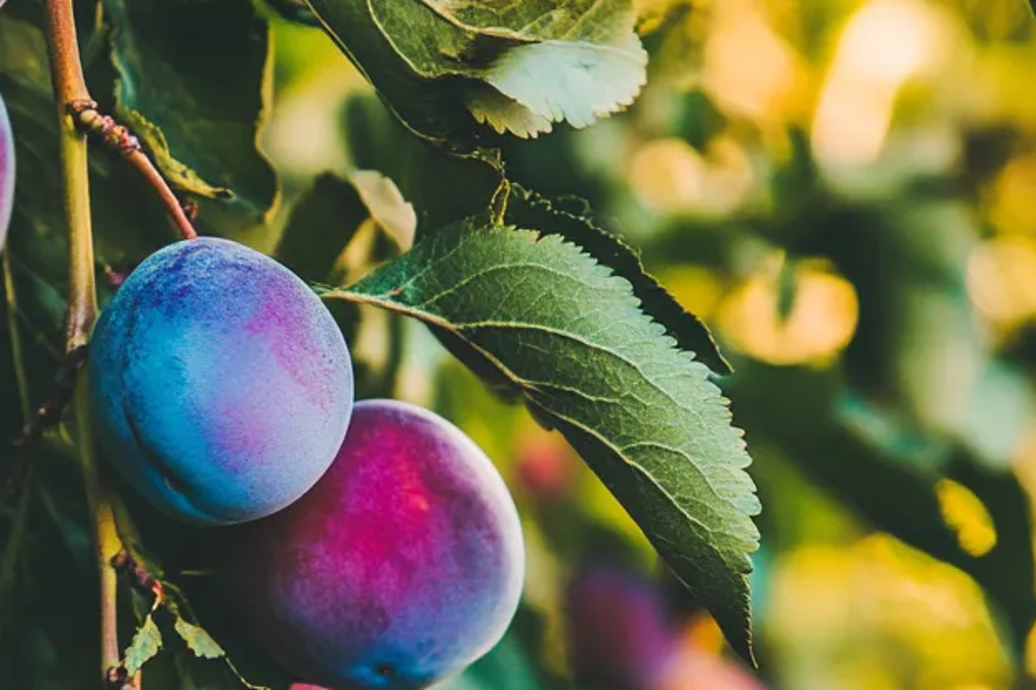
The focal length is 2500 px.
### From the camera's point of view, is the blue-green plum near [218, 381] or the surface at [998, 564] farther away?
The surface at [998, 564]

### How far away from the viewer does the surface at [180, 315] sit in centimetres?
33.4 cm

### Say the depth of the surface at [321, 419]. Give it in centimetres.
34.3 cm

### What's the distance from my viewpoint to the surface at [511, 338] in centimetres?
35.2 cm

### Can you measure the surface at [511, 338] to the blue-green plum near [218, 381] in centimetres?
4.7 cm

### how far apart the surface at [998, 564] and the surface at [321, 419]
Give it in centimetres.
20.6 cm

